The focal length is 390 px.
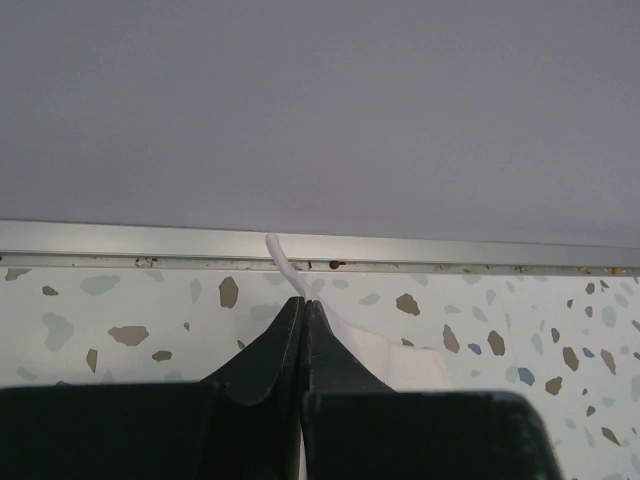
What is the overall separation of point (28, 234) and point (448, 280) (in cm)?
29.0

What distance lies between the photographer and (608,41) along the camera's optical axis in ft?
0.460

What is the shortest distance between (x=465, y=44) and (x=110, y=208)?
0.703 ft

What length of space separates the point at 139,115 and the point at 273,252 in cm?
14.2

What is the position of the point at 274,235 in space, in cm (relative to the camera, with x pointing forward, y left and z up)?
(28.9, 3.8, 0.6)

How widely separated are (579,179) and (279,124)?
7.59 inches

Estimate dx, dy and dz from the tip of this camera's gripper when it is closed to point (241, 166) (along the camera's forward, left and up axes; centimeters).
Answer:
(5.3, 3.6, 6.4)

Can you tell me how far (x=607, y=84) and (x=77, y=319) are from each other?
28.8 centimetres

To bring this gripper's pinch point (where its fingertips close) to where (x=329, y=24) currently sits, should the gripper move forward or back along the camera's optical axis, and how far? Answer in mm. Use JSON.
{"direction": "back", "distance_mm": 22}

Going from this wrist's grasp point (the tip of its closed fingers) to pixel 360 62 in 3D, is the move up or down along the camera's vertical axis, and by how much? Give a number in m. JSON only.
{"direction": "up", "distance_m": 0.091}

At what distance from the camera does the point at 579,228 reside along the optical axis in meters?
0.325

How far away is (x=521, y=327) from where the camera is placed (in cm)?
30.8

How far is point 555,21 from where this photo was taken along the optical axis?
0.428ft

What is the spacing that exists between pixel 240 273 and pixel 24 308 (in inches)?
4.74

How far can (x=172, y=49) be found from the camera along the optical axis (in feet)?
0.427

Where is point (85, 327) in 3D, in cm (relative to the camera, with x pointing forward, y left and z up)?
(21.9, 13.7, -4.8)

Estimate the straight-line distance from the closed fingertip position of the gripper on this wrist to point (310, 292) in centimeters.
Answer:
11.9

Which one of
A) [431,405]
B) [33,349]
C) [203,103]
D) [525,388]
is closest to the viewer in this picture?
[431,405]

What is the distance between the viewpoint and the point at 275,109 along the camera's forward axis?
0.533 feet

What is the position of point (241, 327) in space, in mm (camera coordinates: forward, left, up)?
(245, 53, -53)

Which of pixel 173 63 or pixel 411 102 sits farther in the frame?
pixel 411 102

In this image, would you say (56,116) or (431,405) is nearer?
(431,405)

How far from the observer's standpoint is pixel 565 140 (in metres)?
0.199

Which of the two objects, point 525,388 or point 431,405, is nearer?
point 431,405

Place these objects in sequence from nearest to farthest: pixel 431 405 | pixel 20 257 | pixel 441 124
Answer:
pixel 431 405 < pixel 441 124 < pixel 20 257

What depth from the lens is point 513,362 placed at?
11.57 inches

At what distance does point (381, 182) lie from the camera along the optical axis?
22.7 cm
